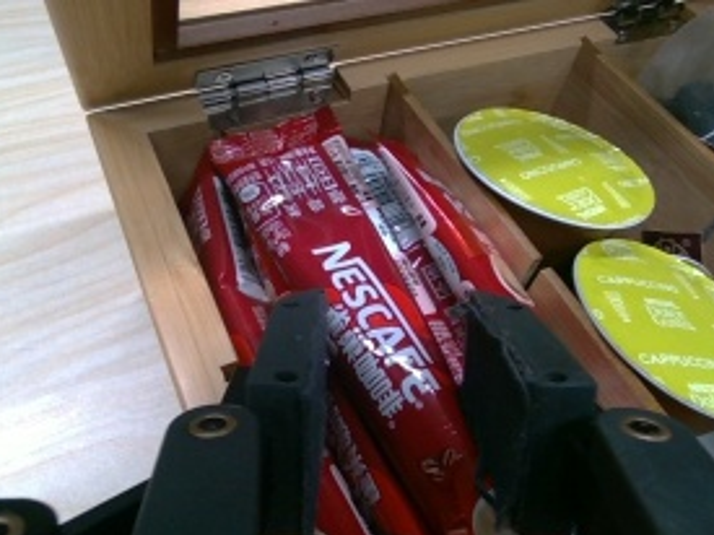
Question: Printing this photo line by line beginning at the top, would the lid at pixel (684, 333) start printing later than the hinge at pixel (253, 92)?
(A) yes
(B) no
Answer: A

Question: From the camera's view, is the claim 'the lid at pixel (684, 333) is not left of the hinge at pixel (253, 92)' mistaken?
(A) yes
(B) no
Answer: B

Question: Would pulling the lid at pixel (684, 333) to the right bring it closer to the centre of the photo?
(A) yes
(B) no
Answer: B

